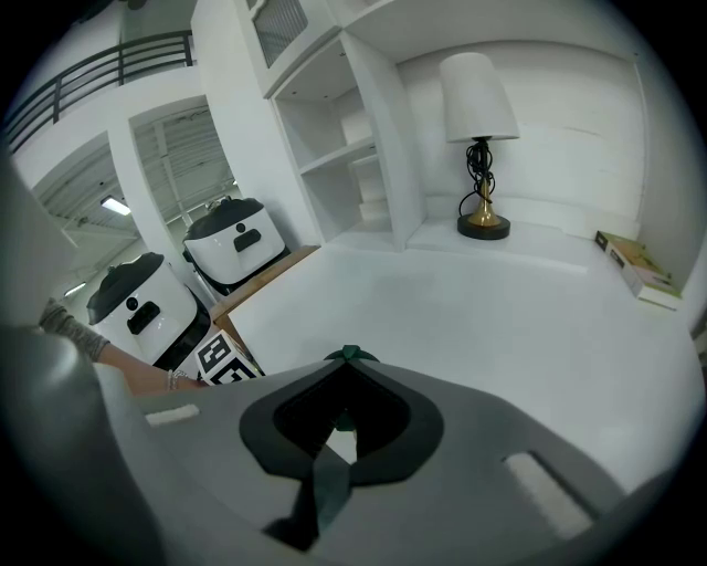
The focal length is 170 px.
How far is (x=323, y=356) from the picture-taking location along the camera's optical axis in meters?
0.213

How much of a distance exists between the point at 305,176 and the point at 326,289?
1.138 ft

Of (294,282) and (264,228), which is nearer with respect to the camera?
(294,282)

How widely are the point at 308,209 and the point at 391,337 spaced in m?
0.450

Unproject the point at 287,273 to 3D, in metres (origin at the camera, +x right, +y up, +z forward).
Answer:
(-0.182, 0.016, 0.469)

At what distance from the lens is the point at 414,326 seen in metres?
0.213

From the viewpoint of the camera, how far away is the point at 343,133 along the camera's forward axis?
0.498 m

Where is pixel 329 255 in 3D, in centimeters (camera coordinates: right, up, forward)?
(-6.1, 6.9, 48.8)

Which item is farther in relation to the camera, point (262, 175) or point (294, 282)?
point (262, 175)

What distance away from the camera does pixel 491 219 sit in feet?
0.987

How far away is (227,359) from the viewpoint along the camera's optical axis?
0.621ft

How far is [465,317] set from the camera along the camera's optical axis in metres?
0.197

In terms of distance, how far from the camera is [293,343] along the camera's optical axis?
0.246m

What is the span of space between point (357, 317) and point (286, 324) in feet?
0.434

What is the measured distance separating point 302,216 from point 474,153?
882mm

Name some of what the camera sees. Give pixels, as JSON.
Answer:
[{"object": "white shade", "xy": [478, 104]}]

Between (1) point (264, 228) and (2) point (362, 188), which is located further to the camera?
(1) point (264, 228)

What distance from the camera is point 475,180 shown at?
30.1cm
